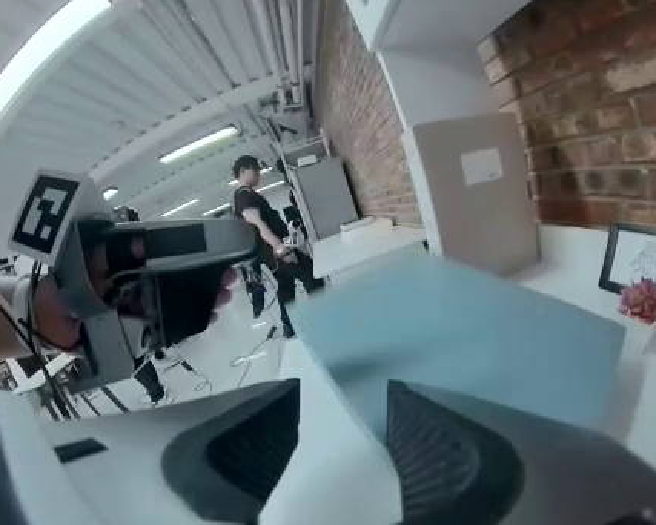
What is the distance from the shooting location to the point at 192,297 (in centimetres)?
18.4

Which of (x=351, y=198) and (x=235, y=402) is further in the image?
(x=351, y=198)

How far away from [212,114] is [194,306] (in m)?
3.481

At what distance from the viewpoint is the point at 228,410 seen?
0.207 ft

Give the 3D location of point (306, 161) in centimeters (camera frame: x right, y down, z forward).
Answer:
(-23.6, -106.6, 236.5)

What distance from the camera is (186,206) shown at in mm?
4068

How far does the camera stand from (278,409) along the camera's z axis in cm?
8.0

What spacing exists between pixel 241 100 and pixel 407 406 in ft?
11.592

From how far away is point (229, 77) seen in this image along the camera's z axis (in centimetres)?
233.6

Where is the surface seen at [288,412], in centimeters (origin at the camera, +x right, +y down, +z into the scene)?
(-1.7, 6.2, 8.6)

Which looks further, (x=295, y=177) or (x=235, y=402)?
(x=295, y=177)

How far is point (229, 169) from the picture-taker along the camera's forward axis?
404.9cm

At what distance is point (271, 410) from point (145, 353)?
0.134 metres

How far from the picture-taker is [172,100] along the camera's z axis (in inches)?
90.58

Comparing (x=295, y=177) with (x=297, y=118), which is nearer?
(x=295, y=177)

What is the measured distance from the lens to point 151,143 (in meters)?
2.618

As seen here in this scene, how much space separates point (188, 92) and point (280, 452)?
3.531 metres
